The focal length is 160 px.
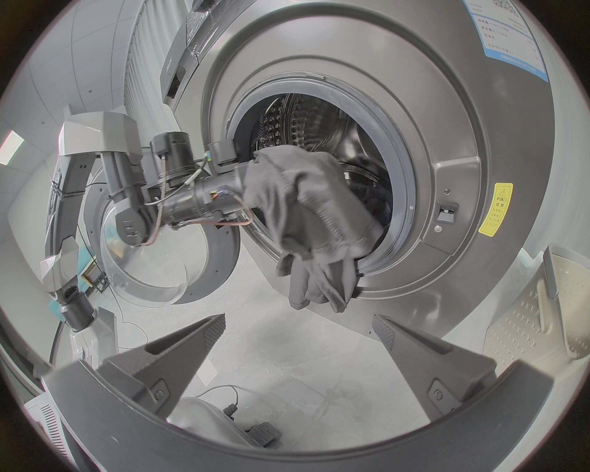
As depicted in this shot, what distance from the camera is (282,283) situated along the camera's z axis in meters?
0.560

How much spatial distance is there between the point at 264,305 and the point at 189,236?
0.445 m

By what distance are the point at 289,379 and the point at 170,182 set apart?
0.586 meters

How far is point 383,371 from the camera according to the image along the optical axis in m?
0.334

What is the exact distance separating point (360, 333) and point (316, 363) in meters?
0.167

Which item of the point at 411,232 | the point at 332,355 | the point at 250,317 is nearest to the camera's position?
the point at 411,232

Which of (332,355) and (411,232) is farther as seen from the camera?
(332,355)

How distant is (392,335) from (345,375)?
46.6 cm

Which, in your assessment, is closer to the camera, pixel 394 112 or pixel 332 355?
pixel 394 112

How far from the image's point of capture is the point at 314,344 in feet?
1.528

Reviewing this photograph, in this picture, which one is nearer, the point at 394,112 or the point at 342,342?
the point at 394,112

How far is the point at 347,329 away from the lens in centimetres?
47.5

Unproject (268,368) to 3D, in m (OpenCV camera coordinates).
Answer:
(-0.089, 0.445, 0.434)

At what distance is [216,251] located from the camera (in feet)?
1.241

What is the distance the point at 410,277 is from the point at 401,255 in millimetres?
43

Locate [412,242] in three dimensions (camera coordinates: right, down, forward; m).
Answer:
(0.139, 0.008, 0.163)

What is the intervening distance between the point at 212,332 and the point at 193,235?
333 mm

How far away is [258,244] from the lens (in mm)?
437

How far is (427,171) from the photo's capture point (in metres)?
0.112

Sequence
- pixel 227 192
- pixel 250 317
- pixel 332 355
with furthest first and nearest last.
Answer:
pixel 250 317 → pixel 332 355 → pixel 227 192

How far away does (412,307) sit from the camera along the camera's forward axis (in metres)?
0.223

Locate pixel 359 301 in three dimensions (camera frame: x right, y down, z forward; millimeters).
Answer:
(140, 144, 319)

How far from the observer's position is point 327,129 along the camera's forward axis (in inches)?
15.62
